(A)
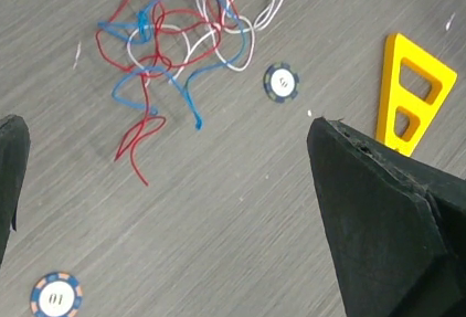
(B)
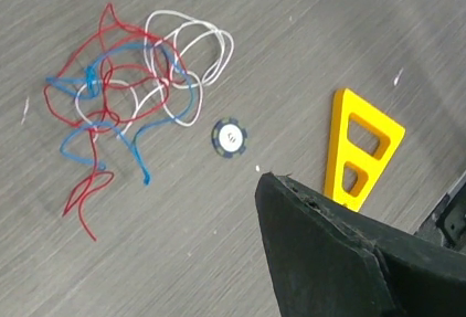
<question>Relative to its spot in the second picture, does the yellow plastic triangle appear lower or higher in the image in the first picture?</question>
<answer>Higher</answer>
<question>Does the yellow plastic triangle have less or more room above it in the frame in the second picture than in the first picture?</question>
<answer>More</answer>
